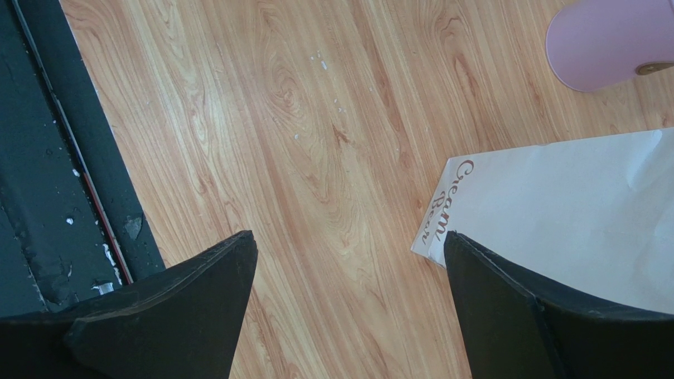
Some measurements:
Operator question: is the white paper bag @ (587,217) on the right of the gripper? Reply YES or NO. Answer: YES
Forward gap along the approach axis between gripper tips and the white paper bag @ (587,217)? Say it as you would aloud. Answer: three centimetres
